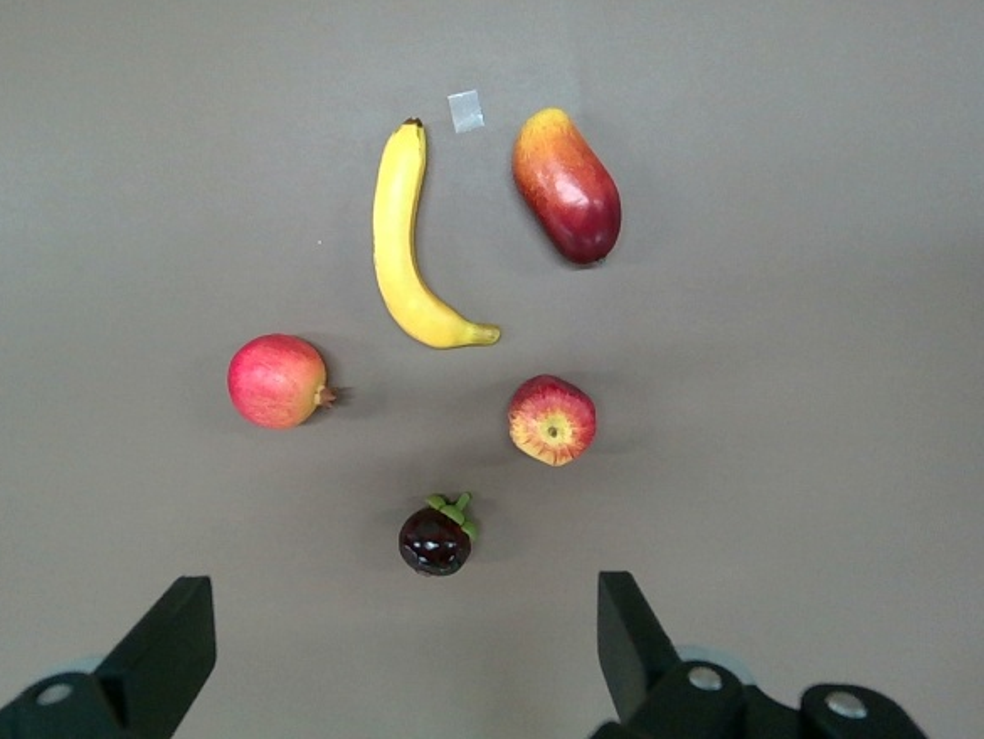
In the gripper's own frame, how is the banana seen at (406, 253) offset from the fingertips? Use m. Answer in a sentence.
The hand-frame displacement from the fingertips to the banana seen at (406, 253) is 0.027 m to the left, 0.102 m up and 0.374 m forward.

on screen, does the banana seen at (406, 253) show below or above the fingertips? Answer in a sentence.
The banana seen at (406, 253) appears above the fingertips in the picture.

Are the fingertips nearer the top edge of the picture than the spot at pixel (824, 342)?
No.

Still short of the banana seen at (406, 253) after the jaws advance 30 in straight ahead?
no

